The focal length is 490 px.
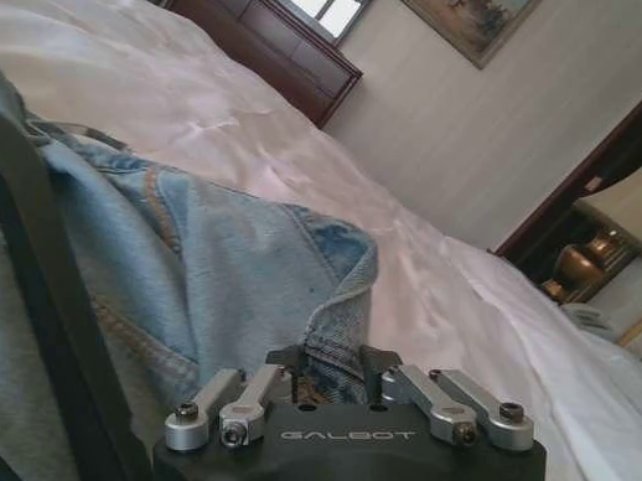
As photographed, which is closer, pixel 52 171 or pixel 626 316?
pixel 52 171

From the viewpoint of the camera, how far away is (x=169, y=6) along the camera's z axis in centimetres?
281.5

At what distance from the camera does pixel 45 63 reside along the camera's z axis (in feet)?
1.507

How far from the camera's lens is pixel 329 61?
9.394 feet

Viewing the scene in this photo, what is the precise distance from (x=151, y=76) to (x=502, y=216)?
3.279 m

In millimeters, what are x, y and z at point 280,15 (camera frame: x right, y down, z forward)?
(-232, -1296, 2801)

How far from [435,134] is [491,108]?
0.403 m

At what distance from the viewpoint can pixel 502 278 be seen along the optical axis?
1.169 metres

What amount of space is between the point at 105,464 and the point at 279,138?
2.700 feet

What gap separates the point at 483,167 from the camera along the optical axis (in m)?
3.462

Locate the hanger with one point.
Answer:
(35, 285)

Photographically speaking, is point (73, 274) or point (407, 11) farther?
point (407, 11)

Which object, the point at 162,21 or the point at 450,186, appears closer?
the point at 162,21

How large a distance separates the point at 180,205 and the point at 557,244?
3541 mm

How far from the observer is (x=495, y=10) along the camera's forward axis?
10.349 ft

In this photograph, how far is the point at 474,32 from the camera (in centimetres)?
320.0

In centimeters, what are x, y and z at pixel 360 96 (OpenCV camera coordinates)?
(26.8, -99.3, 336.2)

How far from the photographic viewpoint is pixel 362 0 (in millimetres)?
3159
